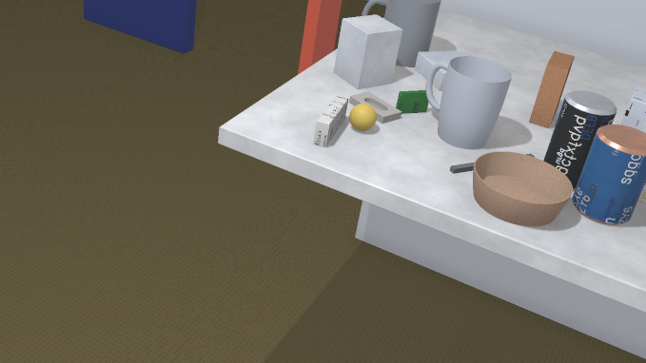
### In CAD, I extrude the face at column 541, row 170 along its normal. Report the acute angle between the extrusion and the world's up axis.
80 deg

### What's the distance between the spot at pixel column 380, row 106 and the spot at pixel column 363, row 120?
9.8 cm

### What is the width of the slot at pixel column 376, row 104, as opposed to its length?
1.9 cm

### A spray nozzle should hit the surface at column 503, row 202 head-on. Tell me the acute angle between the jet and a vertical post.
80 deg

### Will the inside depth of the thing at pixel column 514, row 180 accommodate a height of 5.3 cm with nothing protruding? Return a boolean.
false

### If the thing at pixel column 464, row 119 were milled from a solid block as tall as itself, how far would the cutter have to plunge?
10.5 cm

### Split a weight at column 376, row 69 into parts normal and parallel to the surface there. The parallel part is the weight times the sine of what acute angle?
90 deg

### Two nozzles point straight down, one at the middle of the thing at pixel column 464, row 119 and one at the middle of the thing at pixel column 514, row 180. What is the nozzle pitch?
16.9 cm

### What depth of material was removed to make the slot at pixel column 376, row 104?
0.7 cm

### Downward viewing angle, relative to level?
32 deg

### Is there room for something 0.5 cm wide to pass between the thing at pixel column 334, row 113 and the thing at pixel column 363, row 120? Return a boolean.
true

